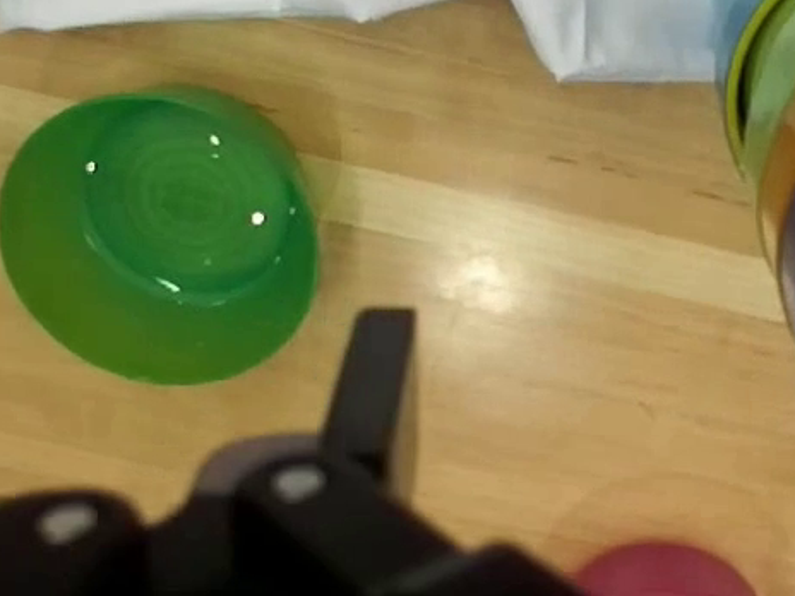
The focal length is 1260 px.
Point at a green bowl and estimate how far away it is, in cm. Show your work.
Pixel: (151, 209)
Edge pixels: (139, 92), (178, 384)
Span in the image = √((178 - 139)² + (384 - 92)²) = 295 px
True span ≈ 11.5 cm
Depth = focal length · true span / span in the image = 1260 · 11.5 / 295 = 49.1 cm
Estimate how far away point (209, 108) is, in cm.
44.7
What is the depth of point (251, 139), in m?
0.460
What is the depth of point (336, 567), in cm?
10.0
